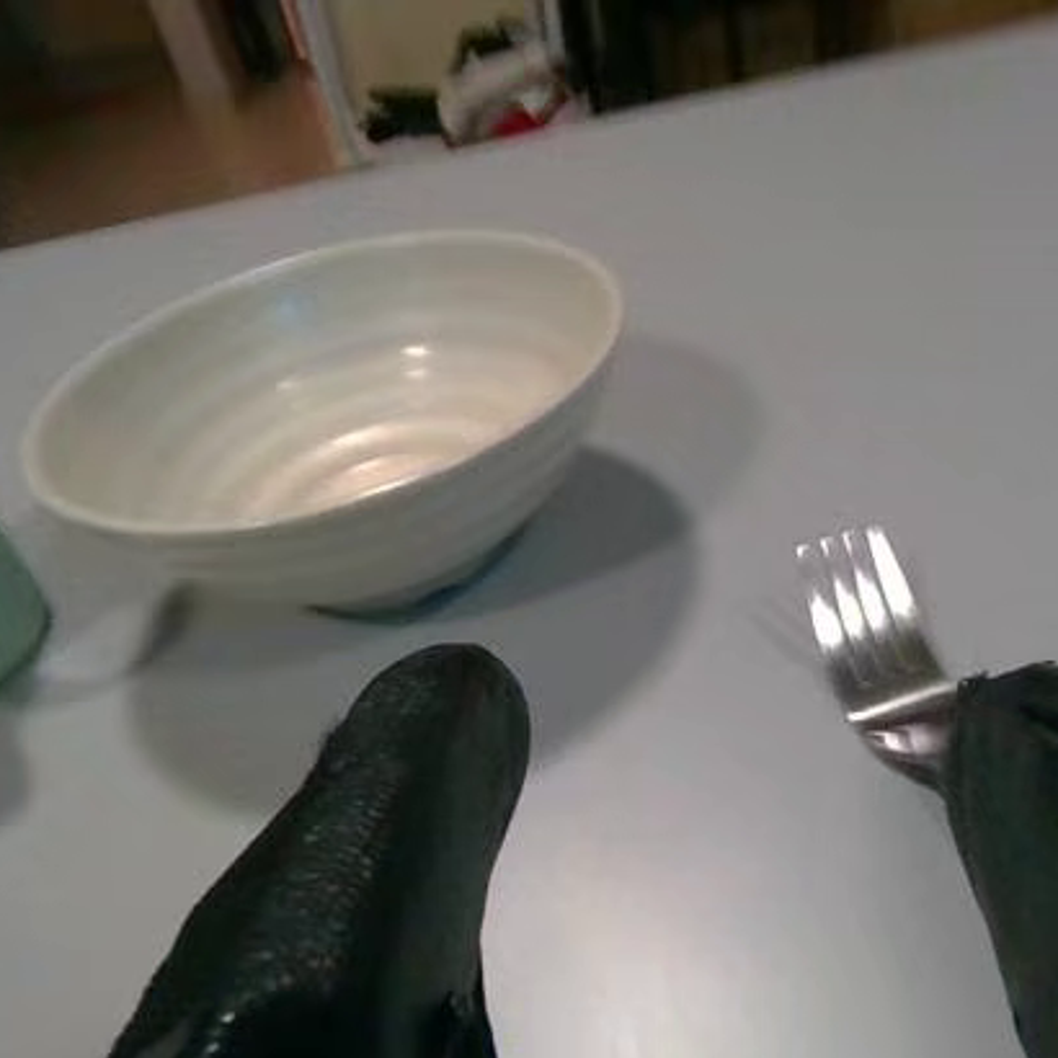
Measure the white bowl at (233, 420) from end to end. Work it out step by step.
Actual size ≈ 14.6 cm
Edges: (34, 420), (589, 420)
Size in pixels = 589 - 34 = 555 px
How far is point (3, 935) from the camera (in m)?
0.23
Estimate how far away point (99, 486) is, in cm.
27.1
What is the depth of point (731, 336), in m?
0.37
